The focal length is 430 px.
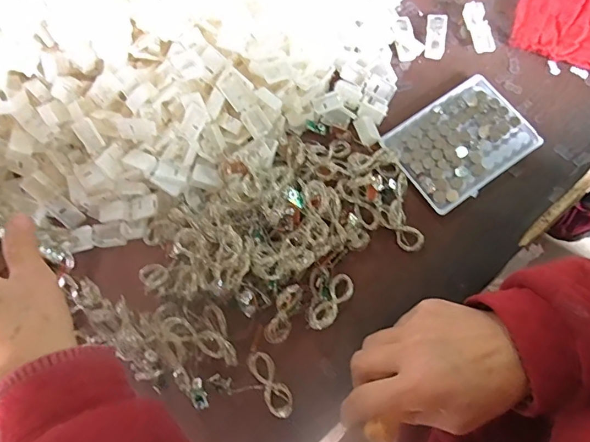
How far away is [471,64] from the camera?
42.9 centimetres

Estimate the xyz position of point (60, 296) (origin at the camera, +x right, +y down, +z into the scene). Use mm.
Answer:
(-155, 50, 307)

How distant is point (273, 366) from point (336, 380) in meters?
0.053

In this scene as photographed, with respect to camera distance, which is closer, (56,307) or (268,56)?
(56,307)

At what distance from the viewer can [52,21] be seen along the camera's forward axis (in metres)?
0.377

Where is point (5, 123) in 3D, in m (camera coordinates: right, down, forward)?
(-0.254, -0.087, 0.406)

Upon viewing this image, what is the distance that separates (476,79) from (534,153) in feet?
0.304

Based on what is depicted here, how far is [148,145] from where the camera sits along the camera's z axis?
39.4cm

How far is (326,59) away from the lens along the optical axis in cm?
41.4

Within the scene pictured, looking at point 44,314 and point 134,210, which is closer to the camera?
point 44,314

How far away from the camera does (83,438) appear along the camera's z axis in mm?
240

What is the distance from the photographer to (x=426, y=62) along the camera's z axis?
43.7 centimetres

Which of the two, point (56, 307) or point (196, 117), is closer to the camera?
point (56, 307)

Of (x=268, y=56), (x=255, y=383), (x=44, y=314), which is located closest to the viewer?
(x=44, y=314)

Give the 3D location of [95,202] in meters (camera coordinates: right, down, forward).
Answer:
(-0.176, -0.017, 0.404)

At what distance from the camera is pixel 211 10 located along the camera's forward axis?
381 mm

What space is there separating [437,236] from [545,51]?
228 millimetres

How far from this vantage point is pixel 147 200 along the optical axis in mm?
397

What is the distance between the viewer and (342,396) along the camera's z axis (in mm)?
353

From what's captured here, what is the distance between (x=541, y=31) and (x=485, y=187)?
18.4cm

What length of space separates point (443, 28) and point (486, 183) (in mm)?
174

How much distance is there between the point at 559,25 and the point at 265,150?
1.098 feet

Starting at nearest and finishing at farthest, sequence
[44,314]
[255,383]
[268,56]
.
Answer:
1. [44,314]
2. [255,383]
3. [268,56]
